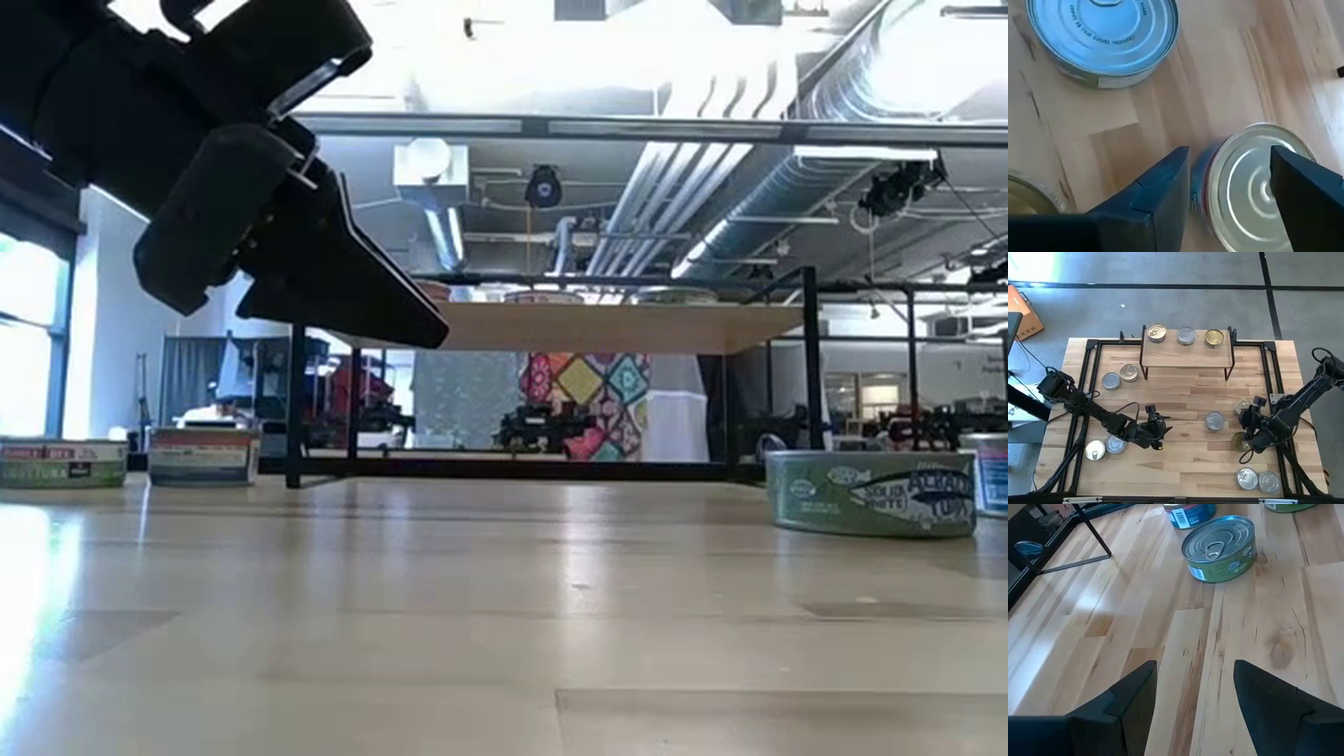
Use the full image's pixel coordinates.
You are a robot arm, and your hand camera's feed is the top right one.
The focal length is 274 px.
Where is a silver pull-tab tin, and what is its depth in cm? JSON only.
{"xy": [1102, 16], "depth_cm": 16.2}
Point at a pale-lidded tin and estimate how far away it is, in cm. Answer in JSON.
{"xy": [1250, 189], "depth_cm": 16.3}
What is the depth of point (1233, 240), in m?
0.15
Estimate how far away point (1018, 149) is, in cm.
15.8
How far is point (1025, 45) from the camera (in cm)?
17.1
